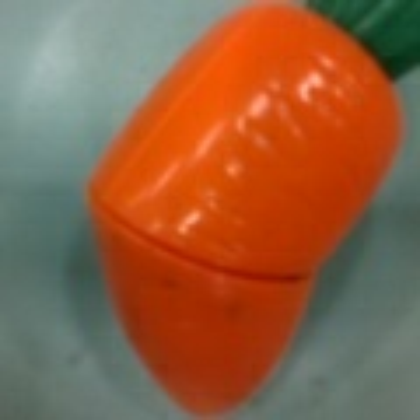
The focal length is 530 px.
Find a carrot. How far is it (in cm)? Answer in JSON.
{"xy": [218, 208], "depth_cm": 6.1}
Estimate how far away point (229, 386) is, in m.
0.082
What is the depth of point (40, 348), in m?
0.098
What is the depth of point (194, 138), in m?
0.062
